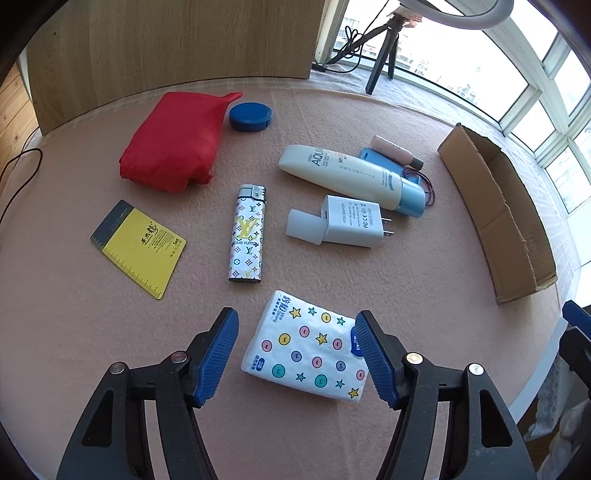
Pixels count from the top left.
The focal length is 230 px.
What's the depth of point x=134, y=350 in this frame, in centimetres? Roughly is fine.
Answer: 12 centimetres
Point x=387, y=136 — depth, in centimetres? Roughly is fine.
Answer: 26 centimetres
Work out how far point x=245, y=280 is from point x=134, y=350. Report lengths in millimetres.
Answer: 99 millimetres
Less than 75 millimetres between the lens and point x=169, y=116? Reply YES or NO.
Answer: NO
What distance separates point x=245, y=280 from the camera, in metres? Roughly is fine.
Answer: 0.15 metres
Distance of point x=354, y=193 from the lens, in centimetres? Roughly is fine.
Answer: 18 centimetres
